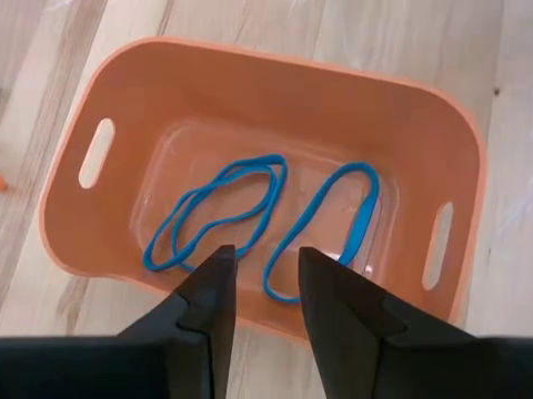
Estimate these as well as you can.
lateral move to align with the orange basket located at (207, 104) = 1.0 inches left
the orange basket vert. offset from the gripper's centerline, wrist cam = 1.5 inches up
the orange basket along-axis offset from the fingertips = 3.7 inches
